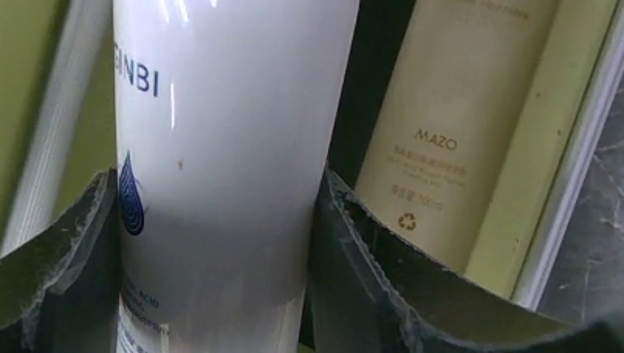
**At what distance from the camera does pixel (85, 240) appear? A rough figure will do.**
Roughly 10 cm from the viewpoint.

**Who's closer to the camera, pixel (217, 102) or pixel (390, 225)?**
Pixel (217, 102) is the nearer one.

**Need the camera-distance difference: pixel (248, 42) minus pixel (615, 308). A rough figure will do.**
That's about -13 cm.

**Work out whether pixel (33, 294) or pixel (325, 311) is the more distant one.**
Pixel (325, 311), I'd say.

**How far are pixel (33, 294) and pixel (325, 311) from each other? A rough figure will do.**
The distance is about 5 cm.

